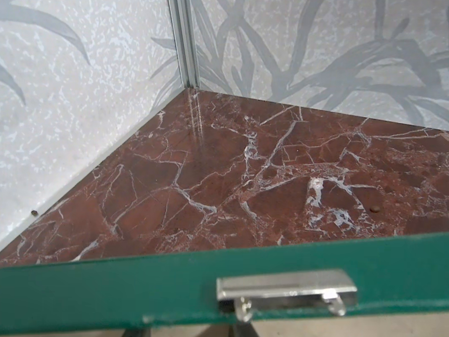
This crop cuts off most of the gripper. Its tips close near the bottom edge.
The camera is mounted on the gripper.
> Tell me which way, left or right, the TCP should go for the clasp at pixel 286,292.
Right.
> Using the camera on the wrist, should the hand be nudged up or down to point right at the clasp at pixel 286,292?
Up.
